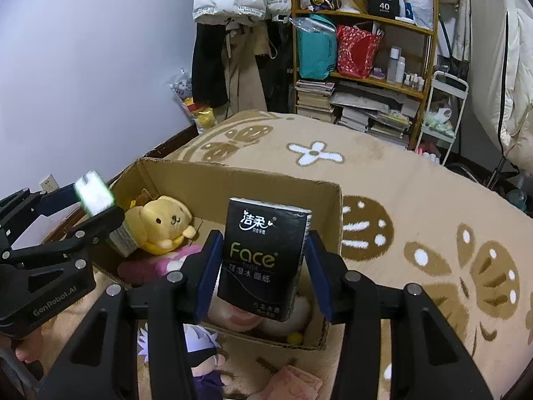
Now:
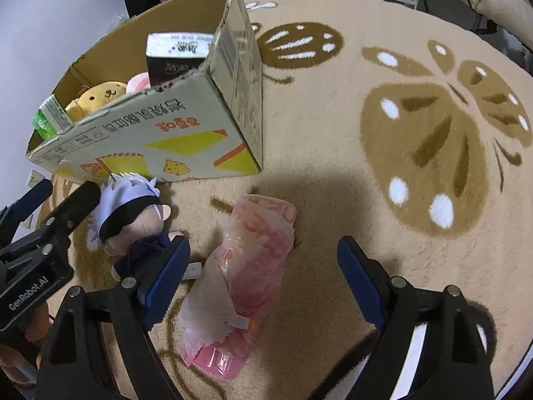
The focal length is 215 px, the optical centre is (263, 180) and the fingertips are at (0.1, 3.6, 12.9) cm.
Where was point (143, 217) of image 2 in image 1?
[204, 364]
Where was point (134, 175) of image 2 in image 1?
[200, 329]
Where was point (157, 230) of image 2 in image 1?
[210, 371]
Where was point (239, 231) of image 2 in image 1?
[282, 393]
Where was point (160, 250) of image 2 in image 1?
[213, 386]
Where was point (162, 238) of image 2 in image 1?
[214, 379]
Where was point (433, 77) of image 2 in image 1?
[451, 274]
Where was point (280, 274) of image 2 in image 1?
out of view
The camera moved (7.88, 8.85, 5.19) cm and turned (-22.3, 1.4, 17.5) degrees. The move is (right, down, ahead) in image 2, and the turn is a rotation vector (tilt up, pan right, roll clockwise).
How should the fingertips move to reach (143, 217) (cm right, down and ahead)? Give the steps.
Same point in image 1: (204, 364)
Lens distortion: too large to triangulate
Depth by eye: about 14.7 cm
Right of the camera: about -9.4 cm
Down from the camera: about 2.9 cm
Offset = (right, down, depth) - fingertips = (-9.4, 2.9, 14.7) - (0.1, 3.6, 12.9) = (-9.5, -0.7, 1.8) cm
Is that point where the fingertips would close? no
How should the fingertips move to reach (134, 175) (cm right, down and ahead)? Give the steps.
Same point in image 1: (200, 329)
Lens distortion: too large to triangulate
Depth by eye: about 16.0 cm
Right of the camera: about -11.0 cm
Down from the camera: about -0.4 cm
Offset = (right, down, depth) - fingertips = (-11.0, -0.4, 16.0) - (0.1, 3.6, 12.9) = (-11.1, -4.0, 3.1) cm
Is that point where the fingertips would close? no
